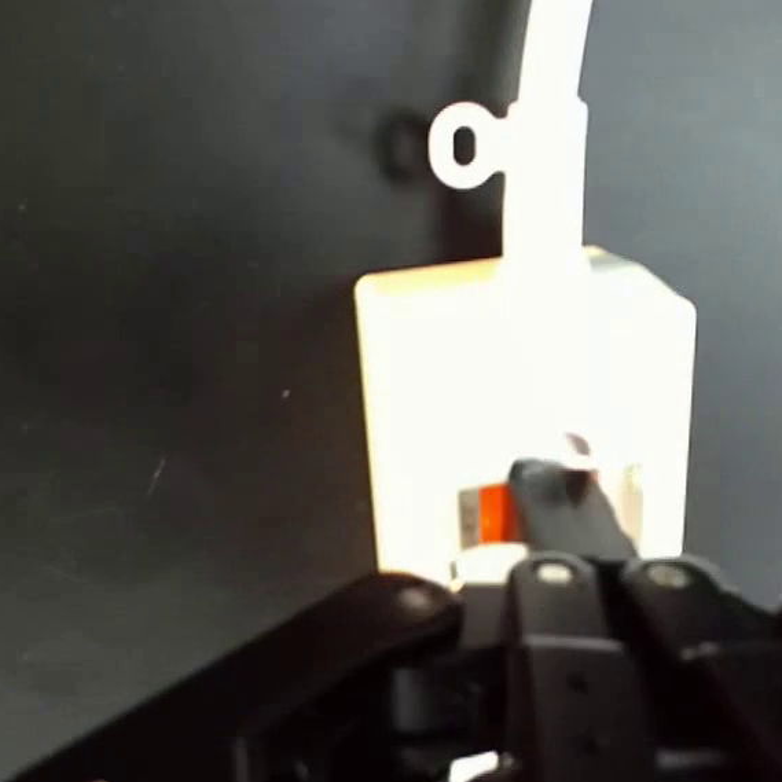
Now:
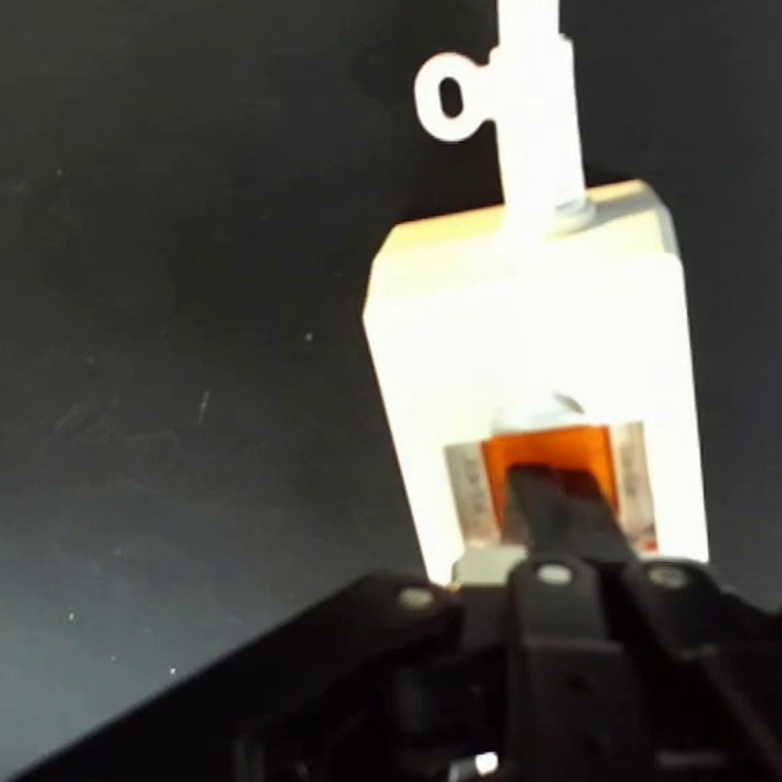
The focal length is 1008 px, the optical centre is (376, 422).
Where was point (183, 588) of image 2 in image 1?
[100, 694]
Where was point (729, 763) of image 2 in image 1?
on the gripper
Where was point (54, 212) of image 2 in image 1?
[5, 255]
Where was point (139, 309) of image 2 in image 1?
[93, 367]
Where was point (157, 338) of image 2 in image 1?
[110, 400]
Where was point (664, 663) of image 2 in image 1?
on the gripper
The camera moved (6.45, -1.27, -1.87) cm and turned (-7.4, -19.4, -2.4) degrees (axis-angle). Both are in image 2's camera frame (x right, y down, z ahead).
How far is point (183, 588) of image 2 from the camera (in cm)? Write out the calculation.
Match in image 1: (100, 694)
Lens distortion: small
Corrected for the turn = (100, 694) rotated by (7.4, 19.4, 2.4) degrees = (443, 546)
Disparity in x = 443 - 183 = 260 px
Pixels from centre = 443 - 376 = 67 px
Depth = (focal length · move right - pixels from centre · move ahead) / disparity = (1008 · 6.45 - 67 · (-1.87)) / 260 = (6501.6 - (-125.29)) / 260 = 6626.89 / 260 = 25.5 cm
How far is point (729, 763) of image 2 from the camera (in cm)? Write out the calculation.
Match in image 1: it moves with the camera, so can't triangulate
Estimated depth ≈ 9.8 cm
